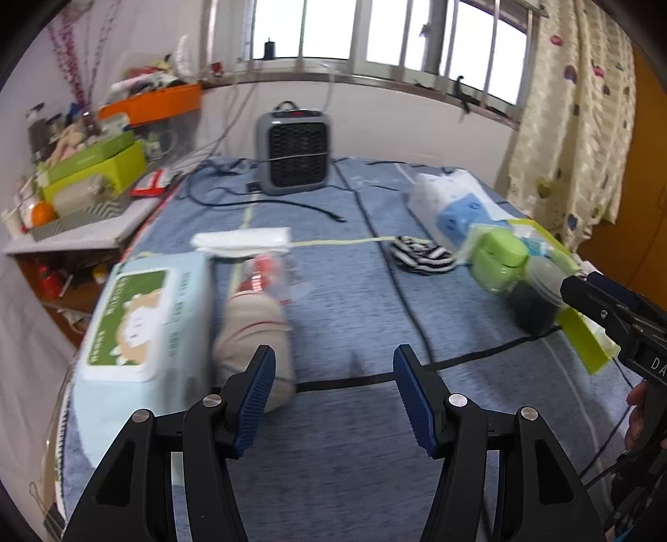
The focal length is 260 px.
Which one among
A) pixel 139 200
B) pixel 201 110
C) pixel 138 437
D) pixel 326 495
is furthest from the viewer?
pixel 201 110

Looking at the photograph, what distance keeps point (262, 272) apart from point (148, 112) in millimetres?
576

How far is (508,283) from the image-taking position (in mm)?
240

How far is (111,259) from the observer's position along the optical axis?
337mm

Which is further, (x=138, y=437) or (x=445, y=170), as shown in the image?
(x=445, y=170)

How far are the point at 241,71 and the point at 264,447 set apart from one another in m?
0.822

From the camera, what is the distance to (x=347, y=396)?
0.530 ft

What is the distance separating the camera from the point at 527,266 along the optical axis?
0.683 ft

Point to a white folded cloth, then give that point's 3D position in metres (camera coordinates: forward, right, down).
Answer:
(242, 240), at (0.235, -0.087, -0.042)

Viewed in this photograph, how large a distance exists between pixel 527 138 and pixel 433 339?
0.796 metres

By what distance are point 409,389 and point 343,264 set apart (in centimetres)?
18.3

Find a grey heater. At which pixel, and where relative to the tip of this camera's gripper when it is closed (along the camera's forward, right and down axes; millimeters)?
(294, 152), offset (206, -55, -225)

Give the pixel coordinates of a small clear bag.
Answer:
(267,271)

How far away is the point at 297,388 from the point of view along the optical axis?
0.529 feet

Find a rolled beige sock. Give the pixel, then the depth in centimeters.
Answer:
(250, 334), 14.4 centimeters

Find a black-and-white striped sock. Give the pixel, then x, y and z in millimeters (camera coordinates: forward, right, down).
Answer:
(421, 254), at (249, 90, -29)

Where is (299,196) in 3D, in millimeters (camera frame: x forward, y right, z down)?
(366, -49, -131)

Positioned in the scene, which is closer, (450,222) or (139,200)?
(450,222)

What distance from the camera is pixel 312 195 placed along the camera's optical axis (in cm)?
37.3

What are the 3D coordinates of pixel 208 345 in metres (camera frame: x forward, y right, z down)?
(0.152, -0.082, 0.040)

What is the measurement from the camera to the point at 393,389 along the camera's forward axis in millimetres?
167

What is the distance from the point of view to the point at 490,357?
0.188 meters

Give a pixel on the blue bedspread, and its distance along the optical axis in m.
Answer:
(350, 300), 0.228 m
